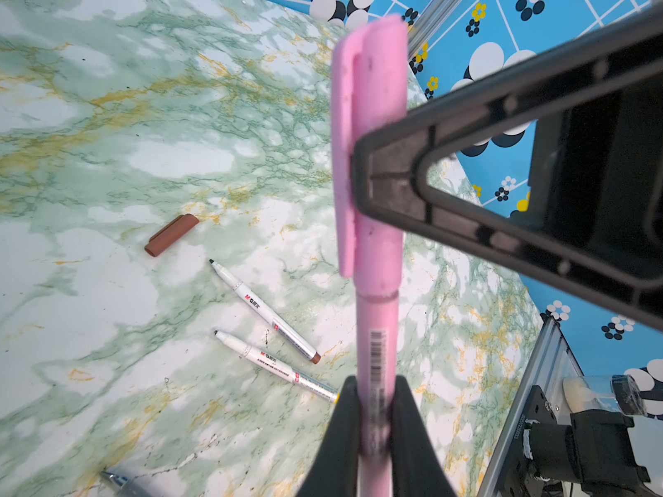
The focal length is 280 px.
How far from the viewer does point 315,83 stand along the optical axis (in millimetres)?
422

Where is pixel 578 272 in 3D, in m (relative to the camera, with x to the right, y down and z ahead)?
(0.053, 0.005, 0.053)

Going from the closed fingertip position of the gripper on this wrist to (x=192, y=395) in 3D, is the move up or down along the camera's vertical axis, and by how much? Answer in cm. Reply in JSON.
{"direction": "down", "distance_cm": 5.6}

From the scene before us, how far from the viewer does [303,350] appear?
275 mm

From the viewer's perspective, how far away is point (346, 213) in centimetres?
6.2

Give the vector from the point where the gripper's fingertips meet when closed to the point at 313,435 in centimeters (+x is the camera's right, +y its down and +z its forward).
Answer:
(-2.8, 11.0, 16.7)

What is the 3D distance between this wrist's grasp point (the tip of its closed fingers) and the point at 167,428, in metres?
0.189

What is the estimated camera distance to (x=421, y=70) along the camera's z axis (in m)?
0.675

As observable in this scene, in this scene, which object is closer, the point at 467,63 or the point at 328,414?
the point at 328,414

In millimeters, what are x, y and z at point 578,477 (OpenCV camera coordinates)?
(318, 277, 330)

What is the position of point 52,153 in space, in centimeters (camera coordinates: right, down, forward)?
(-20.4, -6.8, 23.9)

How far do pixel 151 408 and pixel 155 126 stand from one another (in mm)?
222

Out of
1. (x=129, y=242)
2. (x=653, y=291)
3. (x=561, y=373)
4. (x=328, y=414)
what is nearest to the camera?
(x=653, y=291)

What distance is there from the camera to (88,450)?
201mm

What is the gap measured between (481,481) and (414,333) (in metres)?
0.186

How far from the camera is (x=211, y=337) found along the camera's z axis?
0.820 ft

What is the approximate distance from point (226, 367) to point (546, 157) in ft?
0.838

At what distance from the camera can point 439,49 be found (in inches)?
24.64

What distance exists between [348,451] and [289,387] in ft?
0.711

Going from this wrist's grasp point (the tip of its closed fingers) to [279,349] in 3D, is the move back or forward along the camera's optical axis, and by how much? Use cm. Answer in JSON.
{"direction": "forward", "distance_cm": 17.7}

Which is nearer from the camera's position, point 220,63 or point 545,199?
point 545,199

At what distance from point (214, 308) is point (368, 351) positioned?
213 mm

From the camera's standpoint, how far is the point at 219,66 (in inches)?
13.39

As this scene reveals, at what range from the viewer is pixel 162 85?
0.978ft

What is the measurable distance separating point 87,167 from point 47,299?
0.314ft

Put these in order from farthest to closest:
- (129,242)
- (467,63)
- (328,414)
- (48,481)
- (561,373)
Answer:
1. (467,63)
2. (561,373)
3. (328,414)
4. (129,242)
5. (48,481)

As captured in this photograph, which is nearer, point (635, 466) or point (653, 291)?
point (653, 291)
